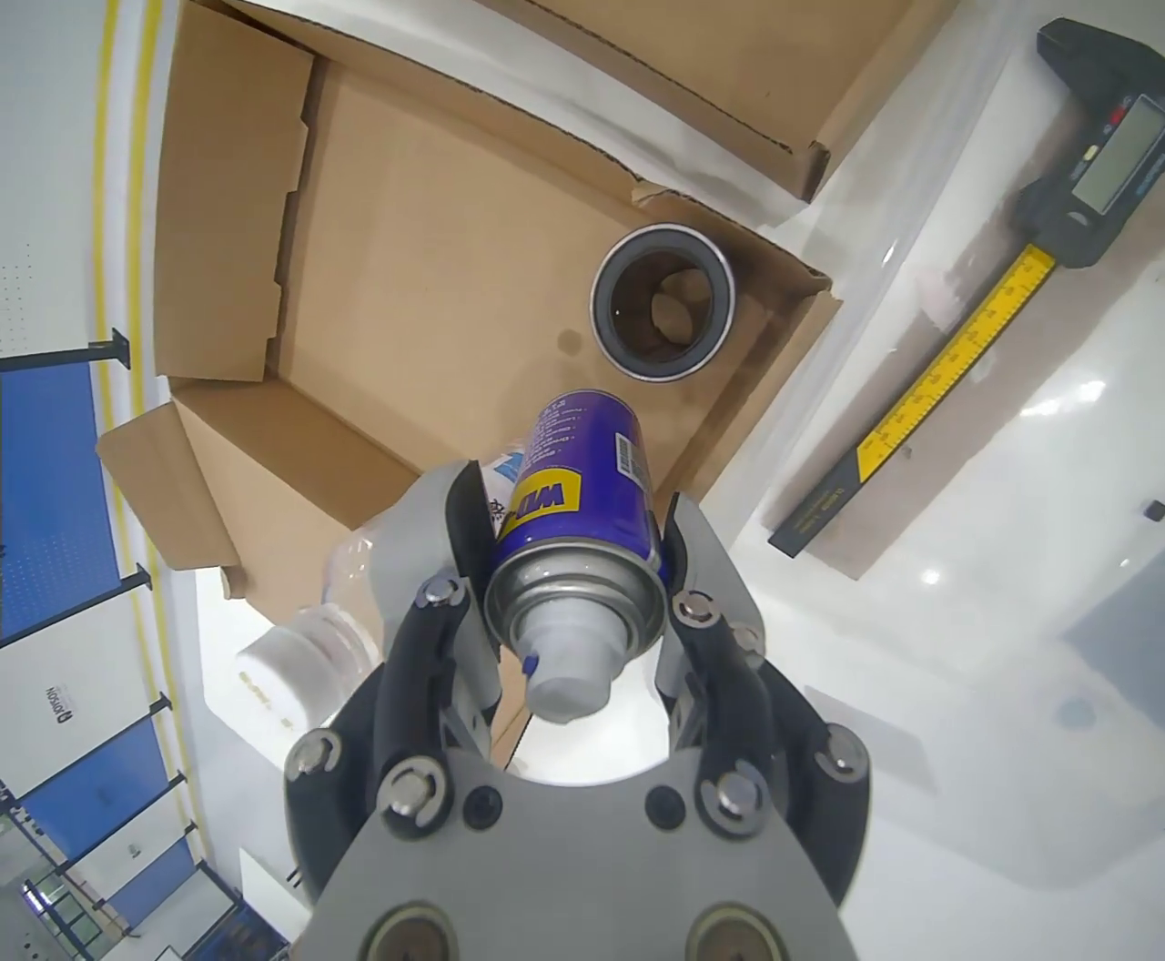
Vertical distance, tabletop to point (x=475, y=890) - 21.0 centimetres
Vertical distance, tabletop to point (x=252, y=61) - 3.8 centimetres
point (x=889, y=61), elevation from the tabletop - 6.6 centimetres
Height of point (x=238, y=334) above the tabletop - 3.0 centimetres
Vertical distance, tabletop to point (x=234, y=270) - 3.5 centimetres
